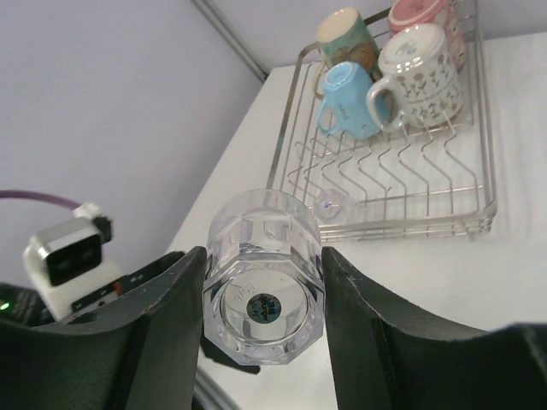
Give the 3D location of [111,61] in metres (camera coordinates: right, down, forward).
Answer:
(-0.350, -0.315, 0.716)

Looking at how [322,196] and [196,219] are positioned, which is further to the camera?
[196,219]

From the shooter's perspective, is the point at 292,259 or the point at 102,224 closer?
the point at 292,259

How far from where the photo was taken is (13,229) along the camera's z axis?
657 millimetres

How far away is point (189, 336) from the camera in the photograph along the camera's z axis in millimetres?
109

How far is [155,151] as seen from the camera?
32.40 inches

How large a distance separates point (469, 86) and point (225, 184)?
527 mm

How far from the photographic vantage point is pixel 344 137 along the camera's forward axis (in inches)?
24.91

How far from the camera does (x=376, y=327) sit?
7.3cm

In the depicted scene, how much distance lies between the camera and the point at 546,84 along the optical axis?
455 millimetres

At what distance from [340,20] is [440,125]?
22.8 cm

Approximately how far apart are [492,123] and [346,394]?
0.506m

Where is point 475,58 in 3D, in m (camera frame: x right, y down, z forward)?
(0.311, -0.230, 0.509)

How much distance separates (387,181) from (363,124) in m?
0.101

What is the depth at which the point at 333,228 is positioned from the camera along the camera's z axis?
0.427 meters

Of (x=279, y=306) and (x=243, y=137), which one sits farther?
(x=243, y=137)

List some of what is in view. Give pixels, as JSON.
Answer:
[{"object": "clear glass tumbler", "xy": [264, 291]}, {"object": "wire rack", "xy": [410, 227]}]

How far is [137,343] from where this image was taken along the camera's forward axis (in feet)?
0.221
